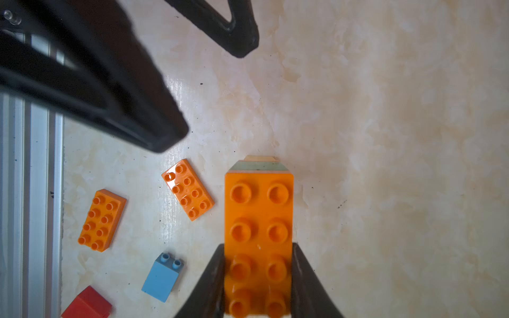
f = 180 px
[INFO] length estimate for the top orange brick @ column 183, row 181: 6 centimeters
[INFO] object width the light blue brick @ column 167, row 267: 3 centimeters
[INFO] breadth of the top orange brick @ column 183, row 181: 3 centimeters
